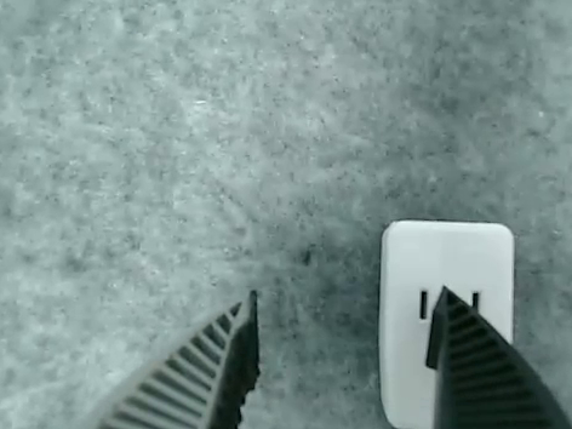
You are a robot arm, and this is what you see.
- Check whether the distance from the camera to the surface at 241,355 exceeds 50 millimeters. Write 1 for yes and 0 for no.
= 1
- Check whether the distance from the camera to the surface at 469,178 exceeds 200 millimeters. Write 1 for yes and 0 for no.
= 0
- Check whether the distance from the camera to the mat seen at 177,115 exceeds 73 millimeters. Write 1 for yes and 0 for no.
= 1
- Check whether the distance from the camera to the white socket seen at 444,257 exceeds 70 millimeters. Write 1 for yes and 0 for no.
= 1
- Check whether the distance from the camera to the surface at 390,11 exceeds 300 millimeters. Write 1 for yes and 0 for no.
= 0
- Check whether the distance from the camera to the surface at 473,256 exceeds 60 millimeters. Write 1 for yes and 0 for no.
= 1
